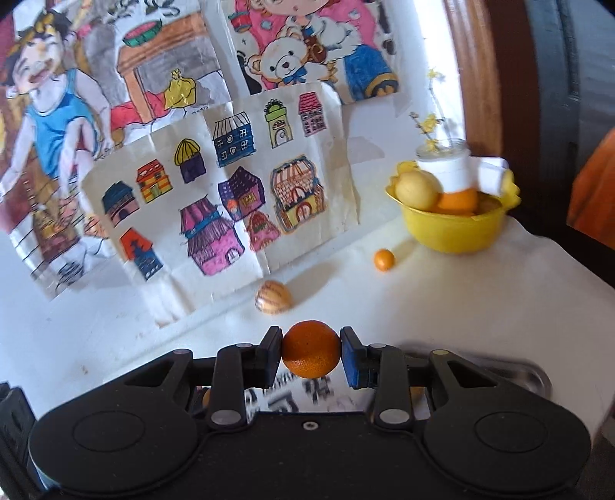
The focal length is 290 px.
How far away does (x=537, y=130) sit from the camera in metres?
0.43

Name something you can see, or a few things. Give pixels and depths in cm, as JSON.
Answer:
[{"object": "round orange citrus fruit", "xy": [311, 354], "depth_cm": 12.9}]

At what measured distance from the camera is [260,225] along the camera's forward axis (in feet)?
1.32

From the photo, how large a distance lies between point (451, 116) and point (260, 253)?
1.357 ft

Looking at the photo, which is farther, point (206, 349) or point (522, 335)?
point (206, 349)

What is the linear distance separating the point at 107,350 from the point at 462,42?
0.77 m

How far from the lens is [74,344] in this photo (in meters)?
0.34

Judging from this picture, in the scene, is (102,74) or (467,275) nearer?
(102,74)

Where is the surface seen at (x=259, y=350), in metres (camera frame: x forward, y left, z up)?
(0.104, 0.019, -0.032)

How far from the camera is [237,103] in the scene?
310mm

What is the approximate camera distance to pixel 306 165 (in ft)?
1.31

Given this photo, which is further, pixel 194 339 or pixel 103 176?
pixel 194 339

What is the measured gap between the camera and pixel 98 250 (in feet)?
1.03

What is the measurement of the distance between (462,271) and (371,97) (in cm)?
30.4

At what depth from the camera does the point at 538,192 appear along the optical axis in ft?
1.72

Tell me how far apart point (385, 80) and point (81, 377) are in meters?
0.74

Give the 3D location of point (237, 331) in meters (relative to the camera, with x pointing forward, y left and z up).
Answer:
(0.415, 0.110, -0.099)

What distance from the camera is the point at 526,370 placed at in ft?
0.76
